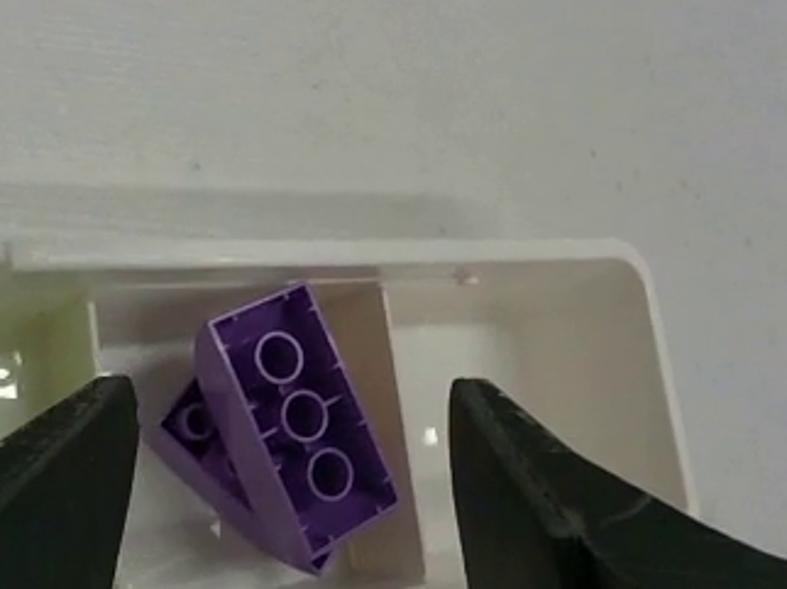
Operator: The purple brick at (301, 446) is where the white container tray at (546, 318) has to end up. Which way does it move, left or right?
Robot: Left.
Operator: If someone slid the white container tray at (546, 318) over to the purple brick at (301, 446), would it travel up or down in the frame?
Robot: Down.
